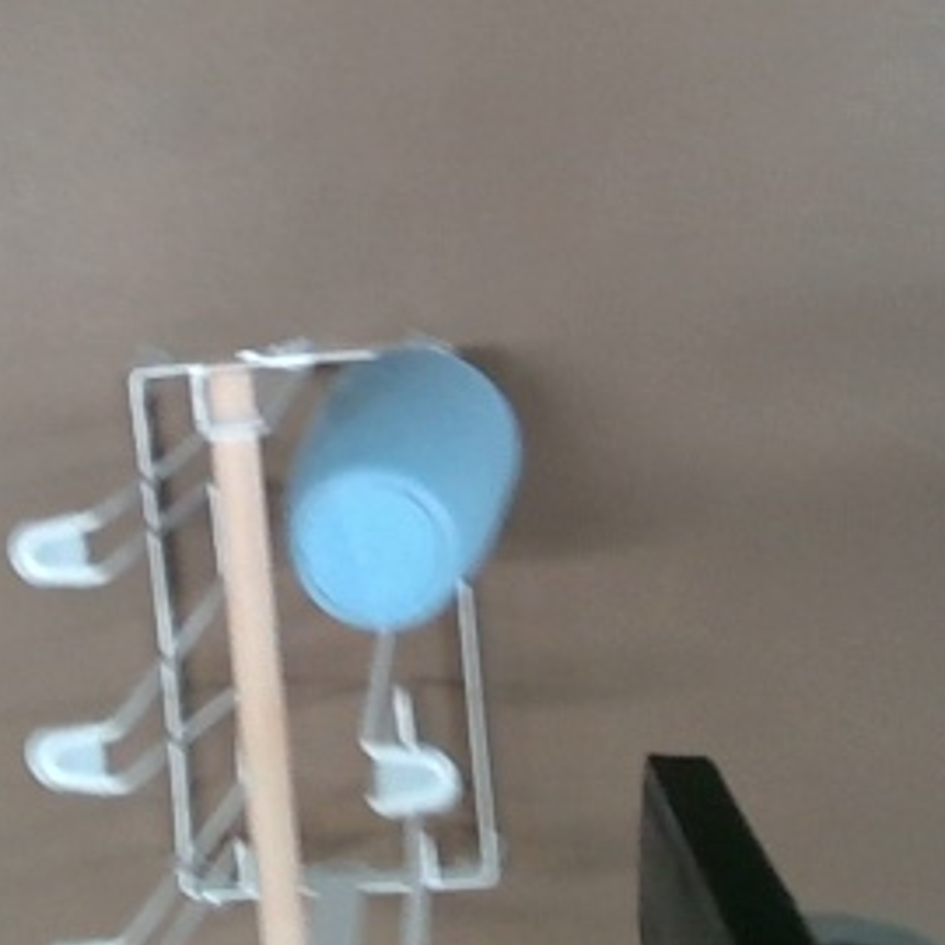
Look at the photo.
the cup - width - 6.9 centimetres
